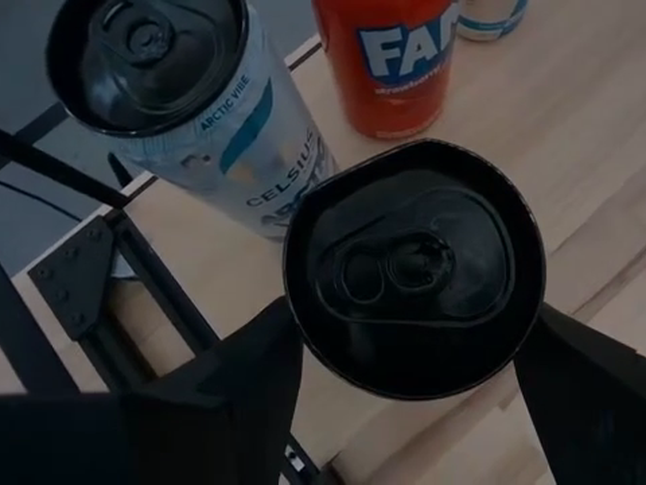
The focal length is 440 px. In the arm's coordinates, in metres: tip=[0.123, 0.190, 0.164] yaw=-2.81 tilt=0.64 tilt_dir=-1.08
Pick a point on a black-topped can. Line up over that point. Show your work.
Black-topped can: pixel (413, 282)
Spot straight below the gripper: (418, 322)
Offset right in the image ≈ 0.000 m
Offset up in the image ≈ 0.006 m
Image right, in the arm's axes = (cos(yaw), sin(yaw)) = (cos(-2.81), sin(-2.81)) = (-0.946, -0.326)
Image up, in the arm's axes = (-sin(yaw), cos(yaw)) = (0.326, -0.946)
Move = offset right × image right + offset up × image up = 0.000 × (-0.946, -0.326) + 0.006 × (0.326, -0.946) = (0.002, -0.006) m
Goal = tip + move = (0.123, 0.190) + (0.002, -0.006) = (0.125, 0.184) m
Length of the move = √(0.002² + (-0.006)²) = 0.006 m
Lined up to begin with (within 0.02 m)? 0.006 < 0.02, so yes
